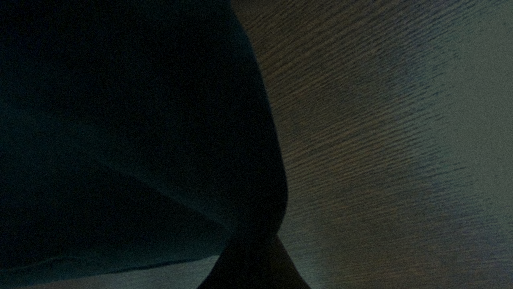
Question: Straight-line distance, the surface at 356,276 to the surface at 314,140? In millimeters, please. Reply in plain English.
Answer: As the crow flies, the surface at 356,276 to the surface at 314,140 is 112 millimetres.

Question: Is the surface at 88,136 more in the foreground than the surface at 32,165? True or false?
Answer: True.

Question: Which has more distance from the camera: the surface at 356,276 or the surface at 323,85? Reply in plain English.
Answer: Comparing the surface at 356,276 and the surface at 323,85, the more distant object is the surface at 356,276.

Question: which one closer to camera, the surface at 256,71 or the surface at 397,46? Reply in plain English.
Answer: The surface at 256,71 and the surface at 397,46 differ in depth, and the closer of them is the surface at 397,46.

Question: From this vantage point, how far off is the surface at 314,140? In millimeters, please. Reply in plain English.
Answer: The camera sees the surface at 314,140 at a depth of 135 millimetres.

